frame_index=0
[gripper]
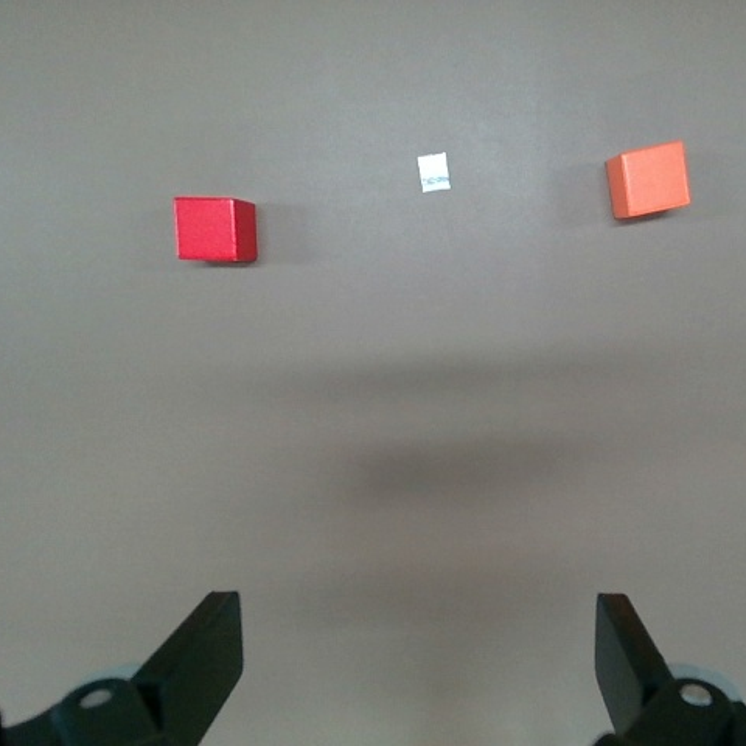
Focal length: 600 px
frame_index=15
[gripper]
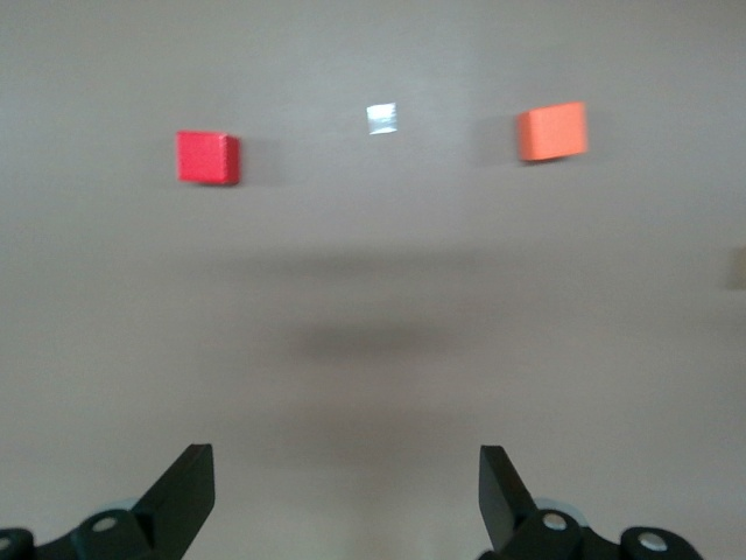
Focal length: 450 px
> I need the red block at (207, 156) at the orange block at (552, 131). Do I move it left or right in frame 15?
right
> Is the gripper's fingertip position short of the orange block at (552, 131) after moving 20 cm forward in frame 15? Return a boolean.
true
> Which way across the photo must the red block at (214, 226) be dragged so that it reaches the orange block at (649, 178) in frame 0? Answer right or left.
right
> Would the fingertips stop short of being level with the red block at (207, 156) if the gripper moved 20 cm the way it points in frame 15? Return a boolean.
true
